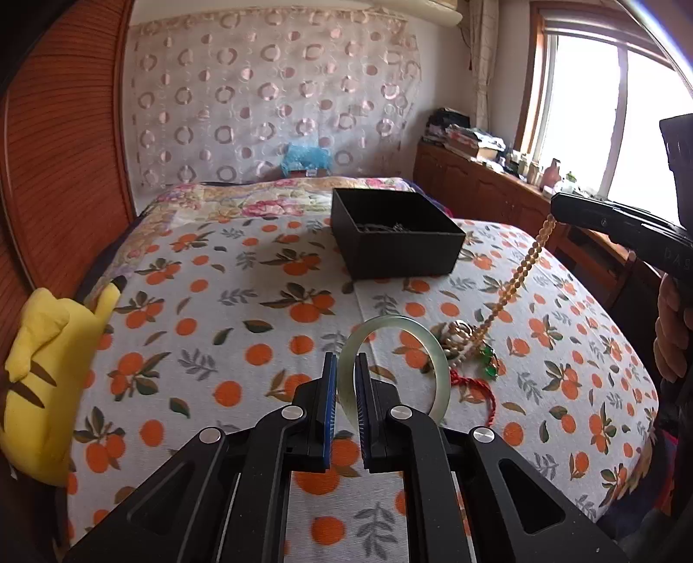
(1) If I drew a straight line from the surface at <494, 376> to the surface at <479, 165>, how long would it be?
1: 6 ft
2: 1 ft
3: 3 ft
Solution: 1
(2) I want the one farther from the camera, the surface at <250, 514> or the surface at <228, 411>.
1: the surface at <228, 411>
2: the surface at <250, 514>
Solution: 1
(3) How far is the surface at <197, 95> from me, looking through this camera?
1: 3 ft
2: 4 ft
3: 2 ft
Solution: 2
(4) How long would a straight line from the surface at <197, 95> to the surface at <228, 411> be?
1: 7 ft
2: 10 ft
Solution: 1
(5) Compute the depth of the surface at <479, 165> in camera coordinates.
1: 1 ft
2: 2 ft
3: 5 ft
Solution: 3
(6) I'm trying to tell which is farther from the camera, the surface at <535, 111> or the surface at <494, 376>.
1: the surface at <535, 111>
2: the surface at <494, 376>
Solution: 1
